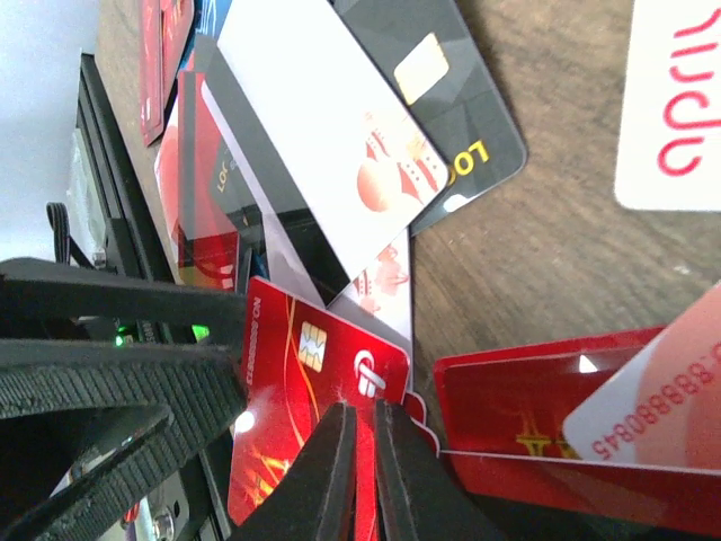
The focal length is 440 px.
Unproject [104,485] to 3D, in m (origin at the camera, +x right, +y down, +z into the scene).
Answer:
(-0.052, 0.044, 0.090)

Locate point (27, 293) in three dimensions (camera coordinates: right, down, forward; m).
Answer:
(-0.090, 0.006, 0.118)

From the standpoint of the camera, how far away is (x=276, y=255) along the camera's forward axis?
0.124 meters

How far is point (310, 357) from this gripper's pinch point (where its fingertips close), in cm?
2.4

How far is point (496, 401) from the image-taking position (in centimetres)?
7.9

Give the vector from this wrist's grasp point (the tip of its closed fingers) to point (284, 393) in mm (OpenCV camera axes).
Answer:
(-22, -1, 23)

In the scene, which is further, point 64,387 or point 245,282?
point 245,282

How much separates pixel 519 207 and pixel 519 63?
0.079 feet

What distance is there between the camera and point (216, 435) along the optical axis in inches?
3.79

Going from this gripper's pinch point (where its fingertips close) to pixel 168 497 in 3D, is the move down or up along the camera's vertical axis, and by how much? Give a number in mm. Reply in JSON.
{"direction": "down", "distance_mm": 74}

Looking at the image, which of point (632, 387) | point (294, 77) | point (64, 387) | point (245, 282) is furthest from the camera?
point (245, 282)

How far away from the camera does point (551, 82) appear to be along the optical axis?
69 millimetres

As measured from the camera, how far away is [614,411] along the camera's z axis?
0.063 m

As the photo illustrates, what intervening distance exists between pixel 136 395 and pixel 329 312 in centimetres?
4.5

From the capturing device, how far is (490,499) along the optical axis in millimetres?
81

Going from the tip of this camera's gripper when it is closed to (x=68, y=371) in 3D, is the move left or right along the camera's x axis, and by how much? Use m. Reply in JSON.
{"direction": "left", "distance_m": 0.057}

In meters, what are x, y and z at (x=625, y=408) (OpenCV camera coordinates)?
(0.038, 0.020, 0.062)

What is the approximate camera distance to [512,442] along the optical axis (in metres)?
0.077

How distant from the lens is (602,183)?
0.210 ft

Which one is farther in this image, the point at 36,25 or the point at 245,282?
the point at 36,25

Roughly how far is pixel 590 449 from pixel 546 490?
0.012 meters

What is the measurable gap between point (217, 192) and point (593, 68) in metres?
0.117

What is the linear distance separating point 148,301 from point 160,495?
146mm

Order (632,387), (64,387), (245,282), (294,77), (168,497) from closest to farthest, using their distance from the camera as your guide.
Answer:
(632,387) < (64,387) < (294,77) < (245,282) < (168,497)

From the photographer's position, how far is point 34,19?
360mm

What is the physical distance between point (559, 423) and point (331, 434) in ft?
0.124

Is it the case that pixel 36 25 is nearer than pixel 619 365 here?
No
